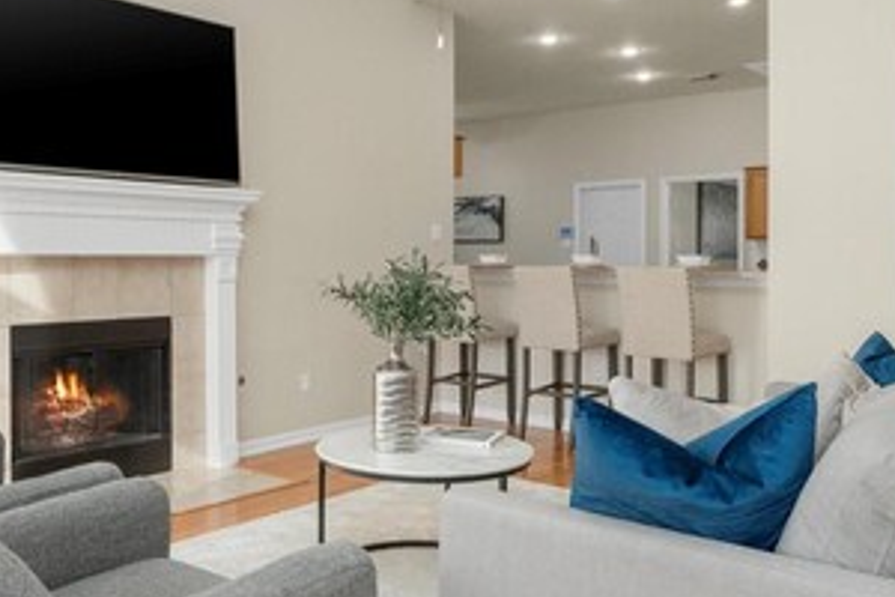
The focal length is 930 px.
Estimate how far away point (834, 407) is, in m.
2.348
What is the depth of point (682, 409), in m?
2.091
